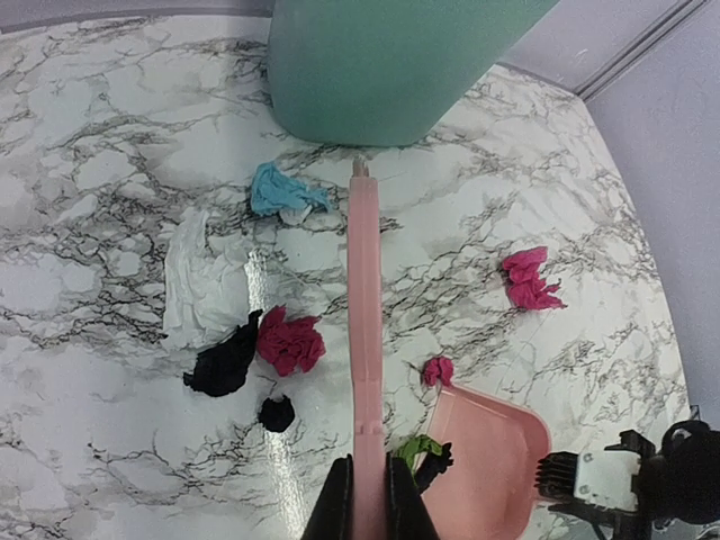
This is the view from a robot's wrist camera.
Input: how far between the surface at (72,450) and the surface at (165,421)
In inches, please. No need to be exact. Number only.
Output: 3
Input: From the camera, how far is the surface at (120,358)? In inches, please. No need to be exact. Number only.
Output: 10
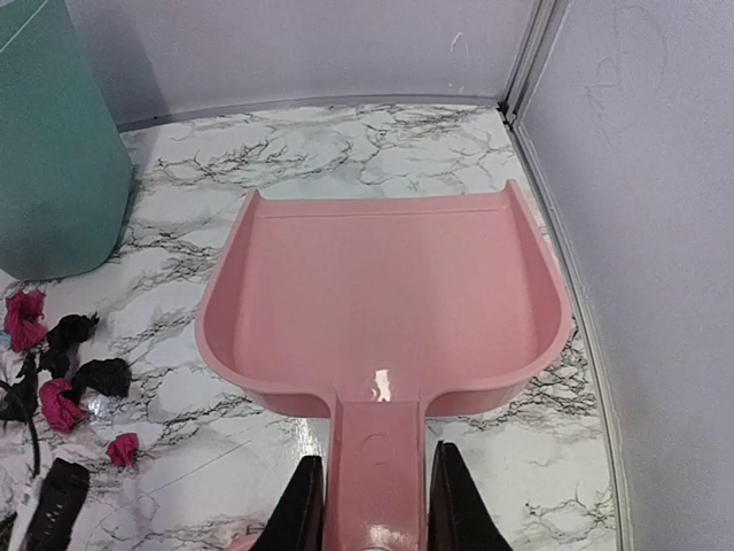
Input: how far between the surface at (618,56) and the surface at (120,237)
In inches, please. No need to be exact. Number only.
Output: 23
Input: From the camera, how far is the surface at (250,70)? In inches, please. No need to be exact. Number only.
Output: 18
